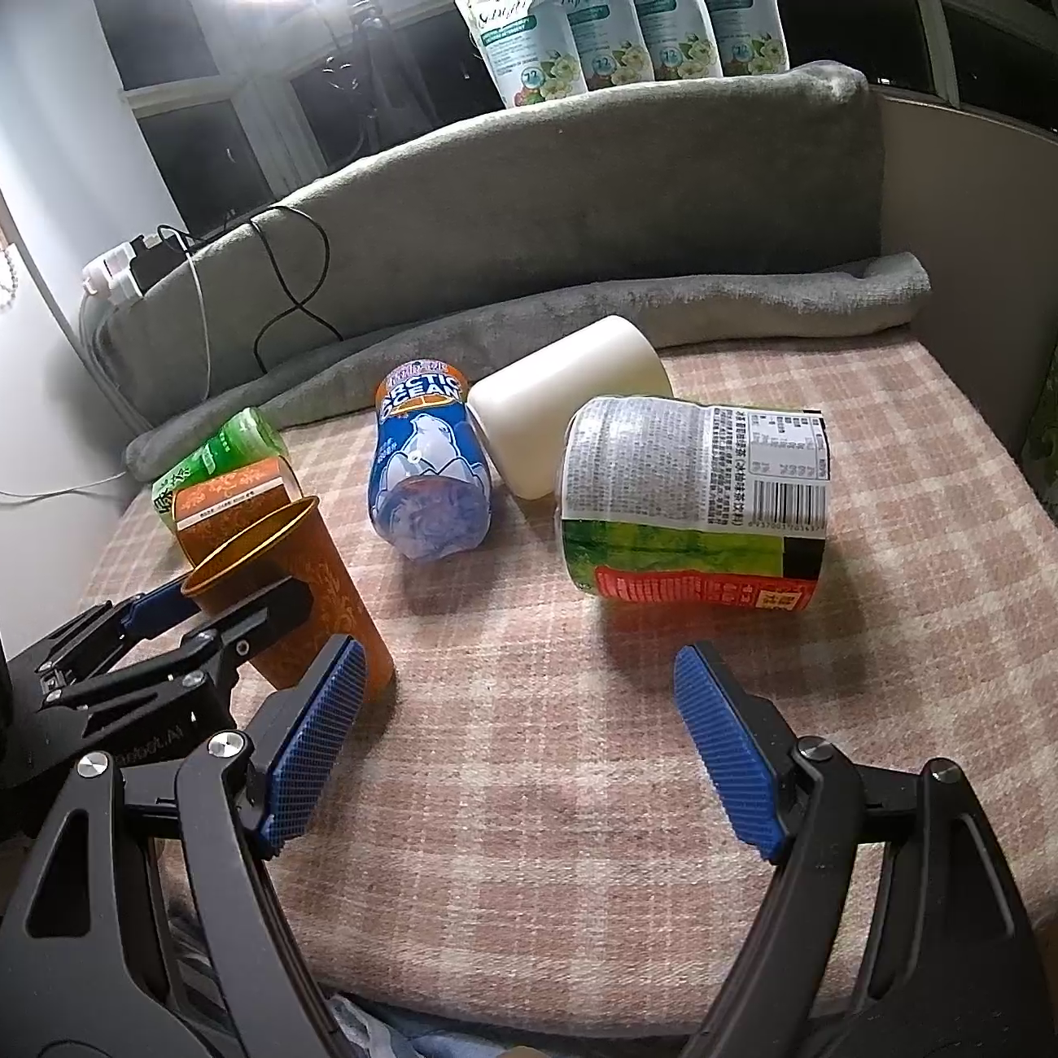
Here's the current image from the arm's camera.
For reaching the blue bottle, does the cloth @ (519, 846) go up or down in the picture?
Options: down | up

up

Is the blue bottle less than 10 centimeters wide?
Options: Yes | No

Yes

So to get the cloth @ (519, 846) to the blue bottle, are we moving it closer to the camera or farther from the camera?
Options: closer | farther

farther

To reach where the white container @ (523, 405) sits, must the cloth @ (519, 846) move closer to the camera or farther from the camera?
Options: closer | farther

farther

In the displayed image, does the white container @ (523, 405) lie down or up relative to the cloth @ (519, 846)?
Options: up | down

up

